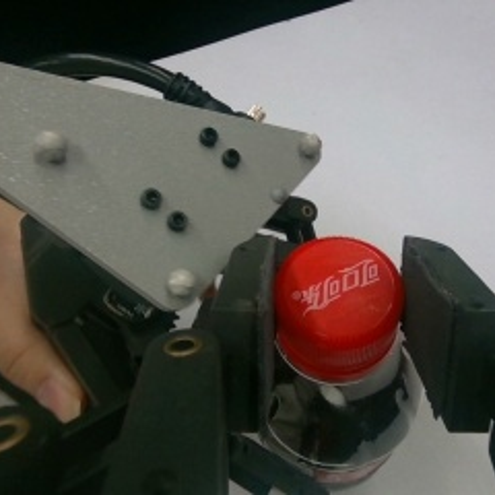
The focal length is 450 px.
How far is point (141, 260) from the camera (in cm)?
11.2
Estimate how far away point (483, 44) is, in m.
0.463
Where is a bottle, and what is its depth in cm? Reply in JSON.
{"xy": [347, 423], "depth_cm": 11.7}
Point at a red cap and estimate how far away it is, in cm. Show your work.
Location: (339, 291)
Endpoints: (339, 238), (339, 380)
Apparent span = 380 − 238 = 142 px
Actual span ≈ 3.2 cm
Depth = focal length × actual span / apparent span = 450 × 3.2 / 142 = 10.1 cm
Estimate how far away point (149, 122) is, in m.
0.112
